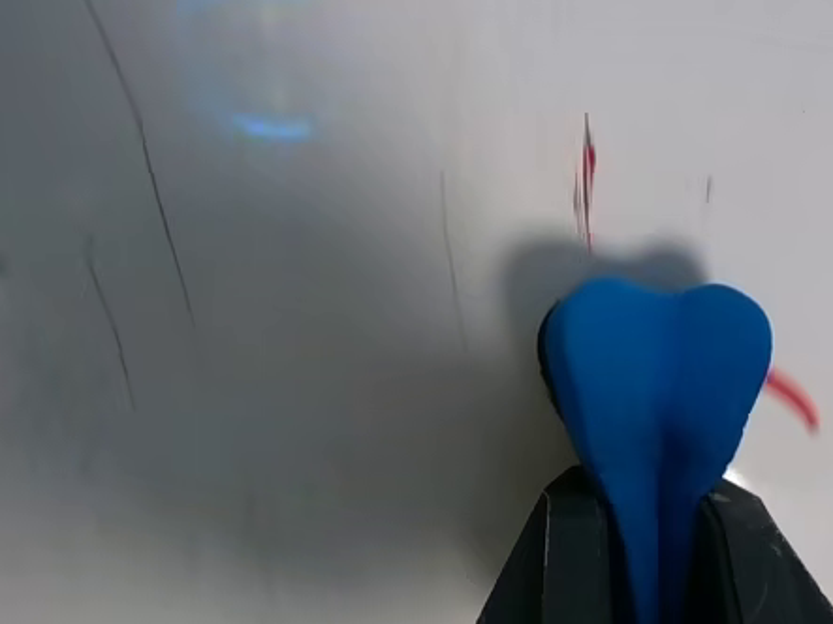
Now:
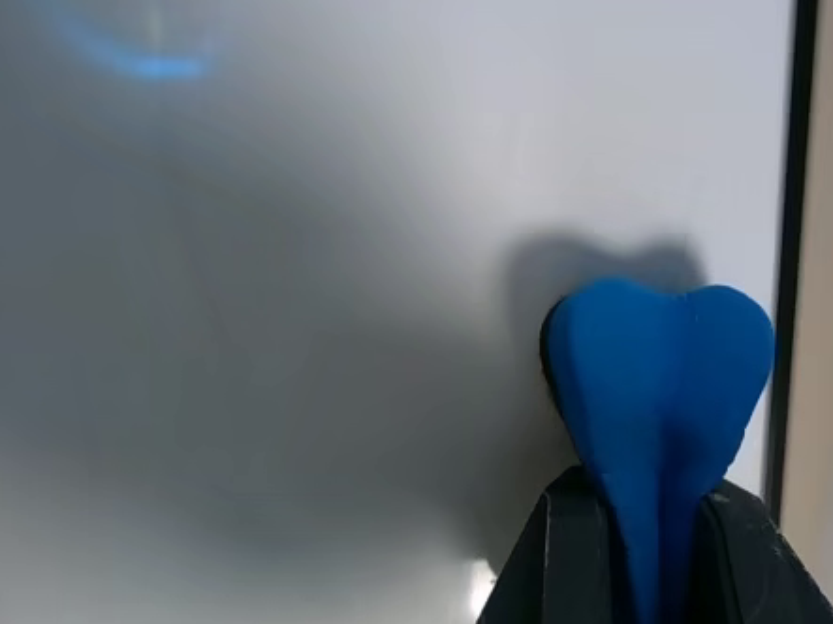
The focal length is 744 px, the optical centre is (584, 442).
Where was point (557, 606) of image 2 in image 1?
on the gripper
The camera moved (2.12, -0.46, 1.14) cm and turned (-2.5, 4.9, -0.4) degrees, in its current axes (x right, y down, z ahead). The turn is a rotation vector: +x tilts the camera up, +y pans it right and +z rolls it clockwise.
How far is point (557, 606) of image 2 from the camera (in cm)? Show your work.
Same point in image 1: it moves with the camera, so can't triangulate
Depth by eye: about 8.5 cm
